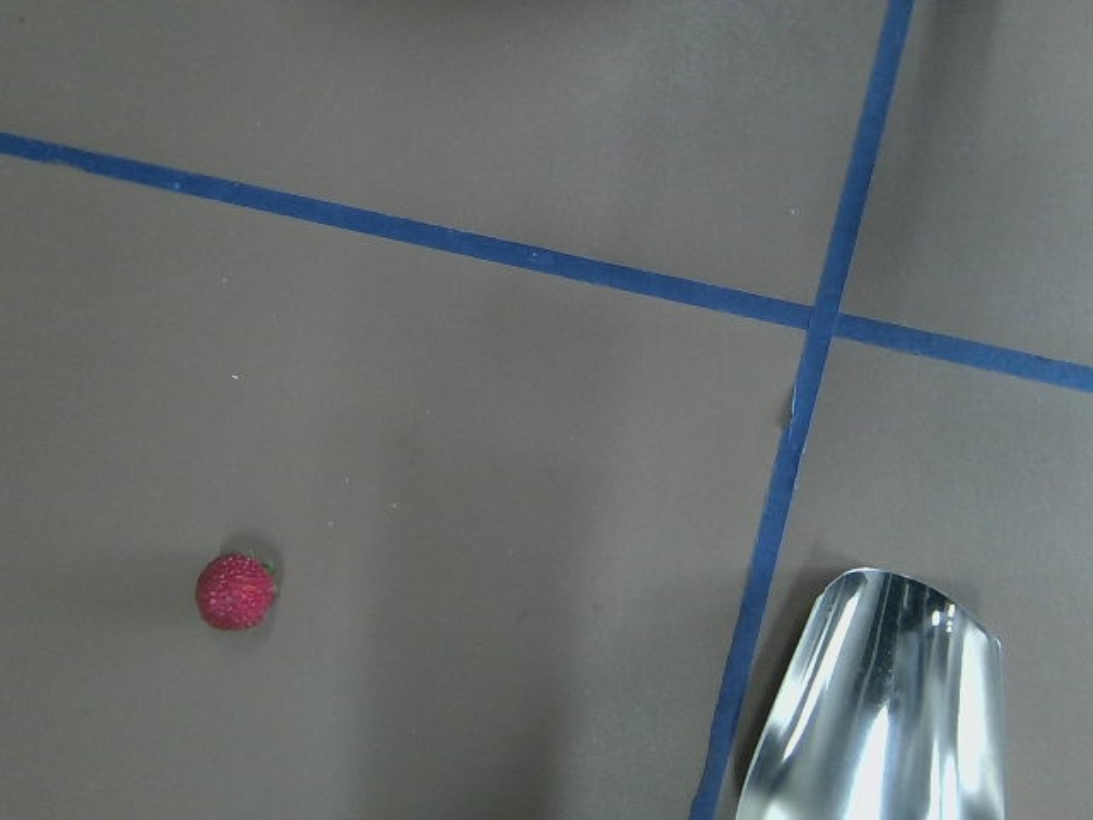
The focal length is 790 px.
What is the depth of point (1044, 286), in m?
0.318
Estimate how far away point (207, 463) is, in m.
0.351
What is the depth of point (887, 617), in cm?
31.5
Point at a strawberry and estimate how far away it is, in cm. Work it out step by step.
Position in the image: (236, 588)
Opposite edges: (197, 591), (275, 591)
Size in the image = 275 − 197 = 78 px
True size ≈ 3.1 cm
Distance = focal length × true size / size in the image = 790 × 3.1 / 78 = 31.4 cm
